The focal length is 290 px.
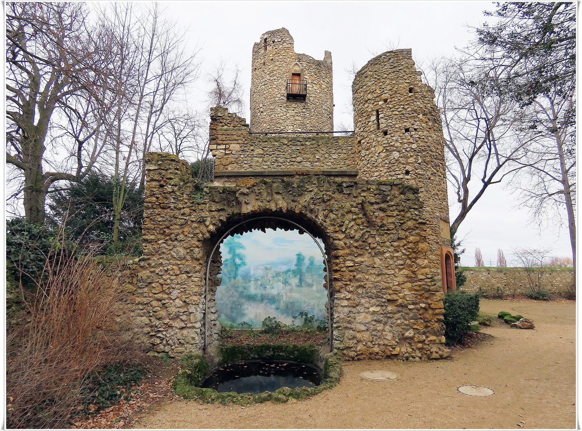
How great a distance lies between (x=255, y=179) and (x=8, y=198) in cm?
724

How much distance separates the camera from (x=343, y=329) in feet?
19.1

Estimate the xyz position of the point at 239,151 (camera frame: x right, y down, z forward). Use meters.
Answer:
(-2.03, -2.54, 11.55)

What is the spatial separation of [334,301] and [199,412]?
3.09 m

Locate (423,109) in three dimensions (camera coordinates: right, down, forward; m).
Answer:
(4.72, -3.77, 10.45)

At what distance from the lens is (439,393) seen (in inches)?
168

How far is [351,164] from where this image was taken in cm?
1173

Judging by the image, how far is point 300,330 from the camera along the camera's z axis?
32.6ft

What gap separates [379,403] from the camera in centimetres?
402

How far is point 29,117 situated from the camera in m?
8.86

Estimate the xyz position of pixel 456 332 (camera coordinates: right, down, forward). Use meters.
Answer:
(4.37, 3.08, 7.76)

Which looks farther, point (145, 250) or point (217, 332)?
point (217, 332)

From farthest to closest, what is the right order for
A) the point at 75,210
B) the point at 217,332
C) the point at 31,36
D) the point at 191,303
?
1. the point at 75,210
2. the point at 217,332
3. the point at 191,303
4. the point at 31,36

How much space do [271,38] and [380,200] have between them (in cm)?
1854

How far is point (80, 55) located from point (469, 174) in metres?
15.6

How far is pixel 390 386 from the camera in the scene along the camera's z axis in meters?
4.57

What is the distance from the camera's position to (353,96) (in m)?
12.1

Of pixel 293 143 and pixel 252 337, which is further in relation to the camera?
pixel 293 143

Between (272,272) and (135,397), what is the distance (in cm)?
662

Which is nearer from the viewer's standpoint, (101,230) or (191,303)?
(191,303)

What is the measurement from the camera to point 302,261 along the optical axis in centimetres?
1086

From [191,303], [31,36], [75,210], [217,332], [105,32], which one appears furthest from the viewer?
[75,210]

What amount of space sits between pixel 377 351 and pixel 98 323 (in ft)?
16.0
